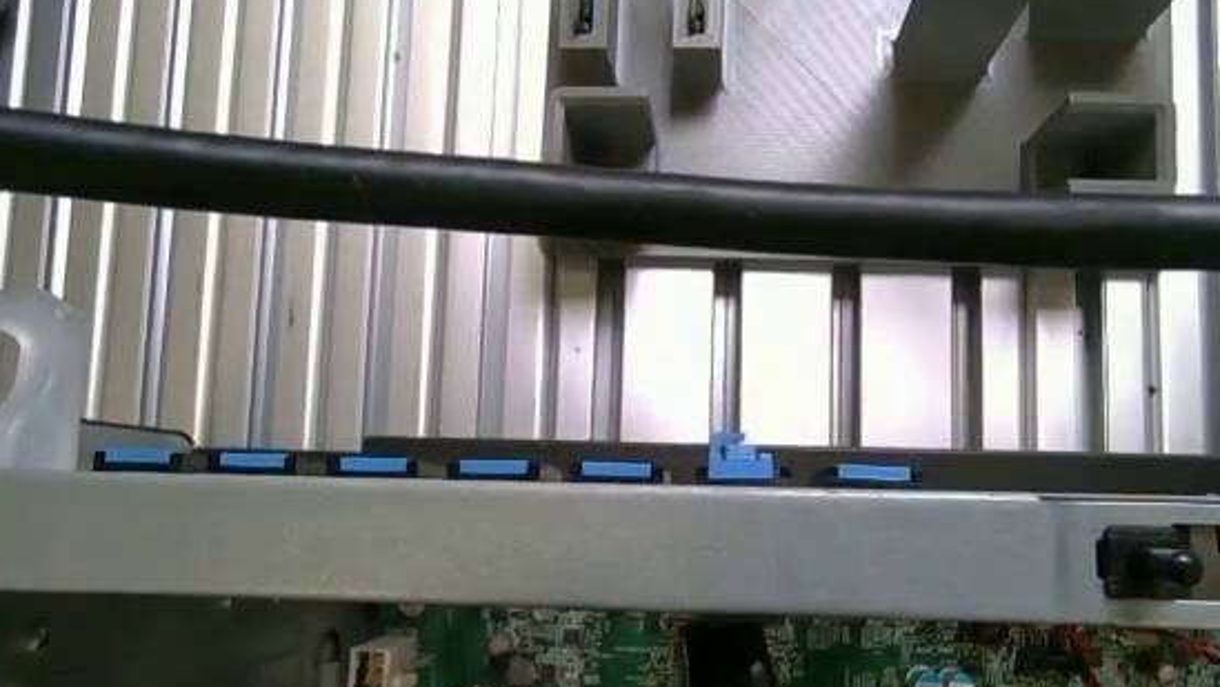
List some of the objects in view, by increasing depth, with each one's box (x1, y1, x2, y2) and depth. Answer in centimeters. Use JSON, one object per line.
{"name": "blue plastic clip", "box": [456, 458, 533, 478], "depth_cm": 13.4}
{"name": "blue plastic clip", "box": [338, 456, 411, 476], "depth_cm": 13.6}
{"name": "blue plastic clip", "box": [578, 460, 656, 482], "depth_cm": 13.7}
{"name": "blue plastic clip", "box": [833, 462, 916, 485], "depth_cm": 13.7}
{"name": "blue plastic clip", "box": [96, 445, 176, 469], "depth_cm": 13.9}
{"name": "blue plastic clip", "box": [216, 451, 289, 474], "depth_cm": 14.0}
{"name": "blue plastic clip", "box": [707, 431, 778, 482], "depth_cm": 14.9}

